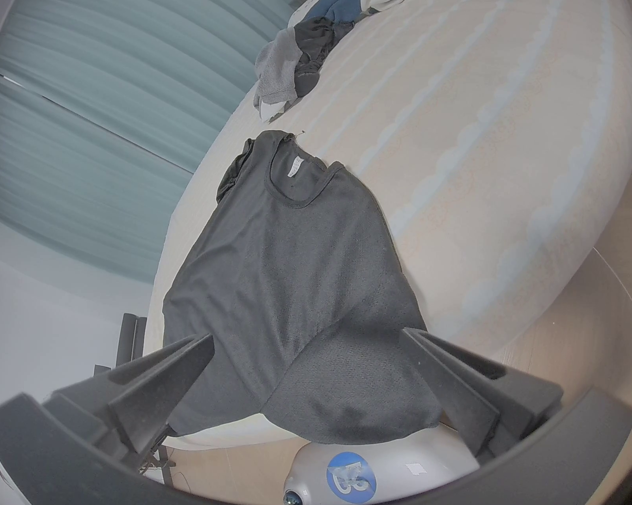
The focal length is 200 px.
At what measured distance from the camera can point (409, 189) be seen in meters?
0.148

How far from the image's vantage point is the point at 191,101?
107.1cm

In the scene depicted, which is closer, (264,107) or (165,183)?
(264,107)

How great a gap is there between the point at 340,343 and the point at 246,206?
273mm

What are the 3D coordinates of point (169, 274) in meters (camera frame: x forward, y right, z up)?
(0.675, -0.562, -0.094)

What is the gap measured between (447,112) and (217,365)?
1.265 feet

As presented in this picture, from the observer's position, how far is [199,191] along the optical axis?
29.62 inches

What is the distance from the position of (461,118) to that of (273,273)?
23.3 cm

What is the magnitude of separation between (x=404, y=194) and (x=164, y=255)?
1.237 m

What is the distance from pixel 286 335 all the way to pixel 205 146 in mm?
1705

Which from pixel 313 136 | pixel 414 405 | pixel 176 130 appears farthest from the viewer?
pixel 176 130

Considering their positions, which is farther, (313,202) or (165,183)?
(165,183)

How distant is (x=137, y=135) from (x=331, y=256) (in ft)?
6.008

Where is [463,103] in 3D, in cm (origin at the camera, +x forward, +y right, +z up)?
(12.5, 12.9, 12.2)

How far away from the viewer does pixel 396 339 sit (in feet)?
0.391

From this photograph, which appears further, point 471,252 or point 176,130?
point 176,130

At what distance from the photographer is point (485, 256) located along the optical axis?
0.337ft

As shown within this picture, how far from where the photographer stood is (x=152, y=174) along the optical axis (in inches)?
51.47

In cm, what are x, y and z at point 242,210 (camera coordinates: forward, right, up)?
(33.8, -12.8, 7.2)

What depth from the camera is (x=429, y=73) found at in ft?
0.507

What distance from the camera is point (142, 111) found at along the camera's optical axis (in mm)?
954

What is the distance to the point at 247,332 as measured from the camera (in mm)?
221

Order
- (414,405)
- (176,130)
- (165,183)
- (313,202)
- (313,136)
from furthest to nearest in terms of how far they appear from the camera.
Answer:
(165,183) > (176,130) > (313,136) > (313,202) > (414,405)
